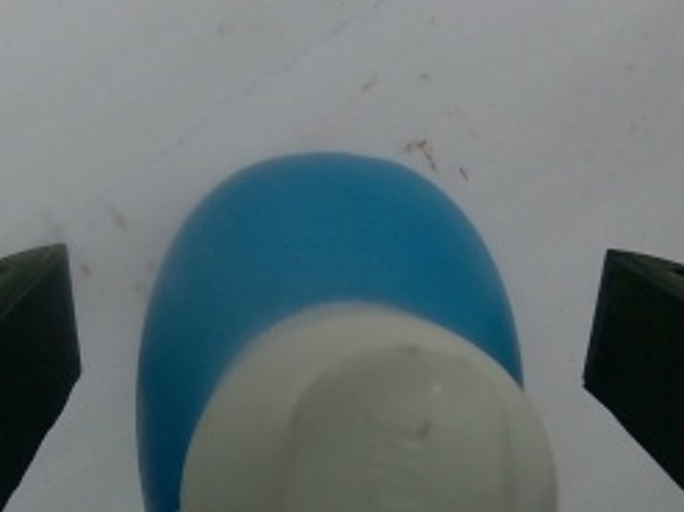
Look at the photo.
Give a pixel on the white cap, and its distance along the optical axis in centimetres. Answer can't see it if you can't see it. [375, 452], 4 centimeters
For the log: distance between the surface at [679, 136] and the surface at [167, 56]? About 21 centimeters, straight-line.
Depth reading at the surface at [90, 51]? The surface at [90, 51] sits about 23 centimeters away.
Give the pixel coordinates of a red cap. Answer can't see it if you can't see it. can't see it
